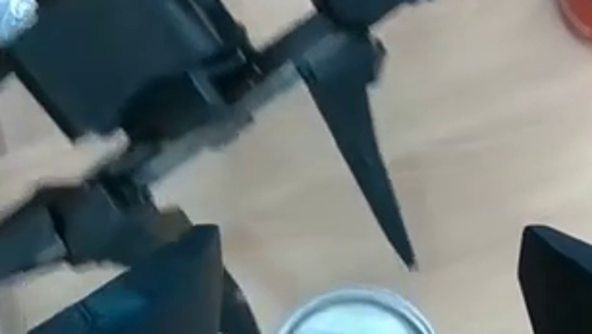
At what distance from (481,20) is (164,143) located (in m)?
0.201

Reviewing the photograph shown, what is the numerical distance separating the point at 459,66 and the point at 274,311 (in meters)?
0.160

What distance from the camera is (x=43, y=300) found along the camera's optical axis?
12.81 inches

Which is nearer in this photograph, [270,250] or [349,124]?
[349,124]

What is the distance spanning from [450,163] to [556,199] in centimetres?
5.6

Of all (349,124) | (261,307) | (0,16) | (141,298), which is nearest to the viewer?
(141,298)

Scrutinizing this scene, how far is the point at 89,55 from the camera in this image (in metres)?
0.172

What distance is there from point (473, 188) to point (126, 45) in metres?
0.201

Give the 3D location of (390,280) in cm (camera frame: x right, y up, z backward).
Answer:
(4.6, -5.6, -30.8)

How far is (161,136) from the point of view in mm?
220

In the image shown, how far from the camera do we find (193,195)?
0.330m

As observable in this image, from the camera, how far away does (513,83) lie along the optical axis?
0.327 meters

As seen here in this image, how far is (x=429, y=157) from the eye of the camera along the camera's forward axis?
32.2cm

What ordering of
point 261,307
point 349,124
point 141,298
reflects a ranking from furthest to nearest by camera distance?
point 261,307, point 349,124, point 141,298

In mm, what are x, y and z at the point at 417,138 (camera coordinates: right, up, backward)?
(63, 15, -325)

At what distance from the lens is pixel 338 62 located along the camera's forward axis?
0.683ft

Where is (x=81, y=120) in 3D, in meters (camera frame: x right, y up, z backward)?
(-0.059, 0.013, -0.177)

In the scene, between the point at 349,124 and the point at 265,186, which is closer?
the point at 349,124

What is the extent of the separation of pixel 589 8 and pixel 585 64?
0.036 m

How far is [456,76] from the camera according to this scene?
1.088ft

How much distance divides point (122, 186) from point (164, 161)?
0.67 inches

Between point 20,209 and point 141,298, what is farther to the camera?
point 20,209

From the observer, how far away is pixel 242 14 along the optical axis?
0.518 m
